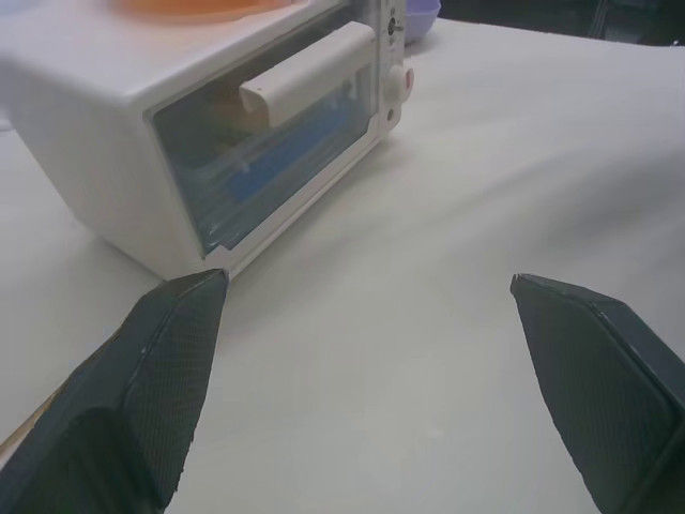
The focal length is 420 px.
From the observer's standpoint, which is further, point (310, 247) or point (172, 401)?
point (310, 247)

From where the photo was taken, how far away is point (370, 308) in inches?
12.97

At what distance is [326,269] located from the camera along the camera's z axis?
0.36 m

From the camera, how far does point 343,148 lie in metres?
0.39

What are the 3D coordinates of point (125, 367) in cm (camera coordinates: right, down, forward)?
(-3.2, 1.6, 6.1)

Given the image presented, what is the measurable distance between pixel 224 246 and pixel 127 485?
0.25m

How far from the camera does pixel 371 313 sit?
32.7 cm

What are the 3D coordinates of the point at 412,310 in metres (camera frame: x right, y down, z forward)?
(0.054, 0.040, 0.326)

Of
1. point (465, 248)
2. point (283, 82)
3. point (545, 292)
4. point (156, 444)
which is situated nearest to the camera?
point (156, 444)

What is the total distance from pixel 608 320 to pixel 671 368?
1.2 centimetres

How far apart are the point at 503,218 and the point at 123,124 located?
31.5cm

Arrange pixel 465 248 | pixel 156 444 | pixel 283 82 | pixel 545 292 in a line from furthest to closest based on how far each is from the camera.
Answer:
pixel 465 248, pixel 283 82, pixel 545 292, pixel 156 444

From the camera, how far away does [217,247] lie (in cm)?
29.8

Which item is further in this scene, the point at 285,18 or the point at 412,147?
the point at 412,147

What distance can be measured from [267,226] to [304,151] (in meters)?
0.07

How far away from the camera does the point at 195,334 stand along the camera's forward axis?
0.08 metres

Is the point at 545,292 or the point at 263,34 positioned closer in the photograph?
the point at 545,292

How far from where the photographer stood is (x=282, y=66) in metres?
0.26

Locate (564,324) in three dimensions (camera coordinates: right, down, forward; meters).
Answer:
(0.043, 0.013, 0.081)

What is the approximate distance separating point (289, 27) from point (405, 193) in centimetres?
19.9

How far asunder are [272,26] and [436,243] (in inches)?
8.45

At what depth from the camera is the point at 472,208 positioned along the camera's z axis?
0.40 m

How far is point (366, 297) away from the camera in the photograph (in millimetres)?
338
